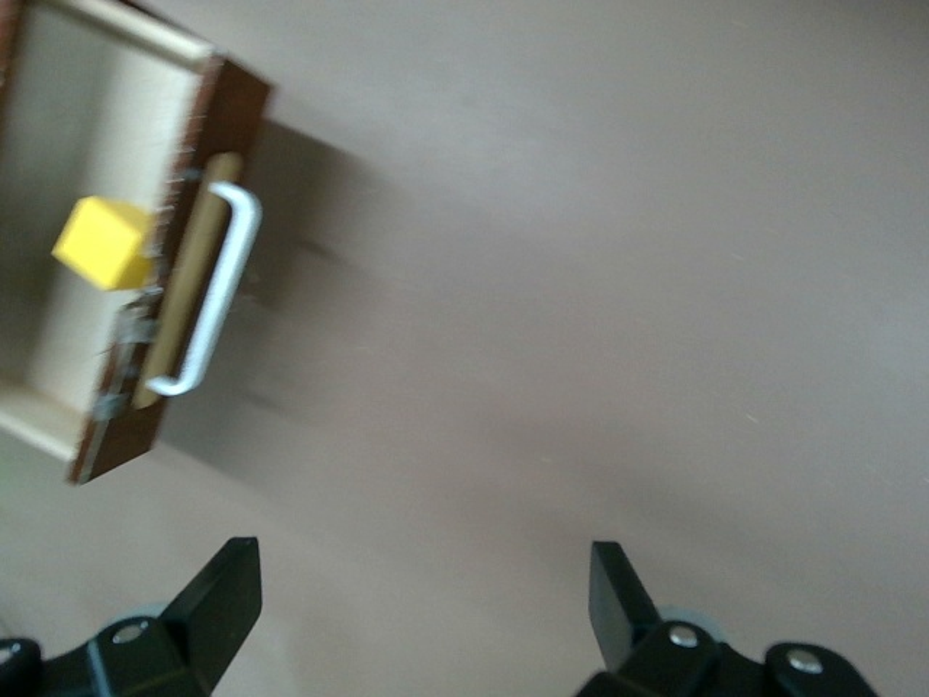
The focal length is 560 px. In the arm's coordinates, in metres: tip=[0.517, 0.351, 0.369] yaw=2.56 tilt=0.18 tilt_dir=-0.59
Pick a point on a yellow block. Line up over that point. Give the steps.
Yellow block: at (102, 243)
Going straight down, the gripper lands at: (525, 368)
Offset right in the picture ≈ -0.289 m
Offset up in the picture ≈ 0.113 m
Picture right, in the arm's axes = (cos(yaw), sin(yaw)) = (cos(2.56), sin(2.56)) = (-0.836, 0.549)
Picture up, in the arm's axes = (-sin(yaw), cos(yaw)) = (-0.549, -0.836)
Move = offset right * picture right + offset up * picture up = -0.289 * (-0.836, 0.549) + 0.113 * (-0.549, -0.836) = (0.180, -0.253) m
Target = tip + move = (0.517, 0.351) + (0.180, -0.253) = (0.697, 0.098) m
Length of the move = sqrt(0.180^2 + (-0.253)^2) = 0.310 m
Lined up to begin with (within 0.02 m)? 0.310 >= 0.02, so no
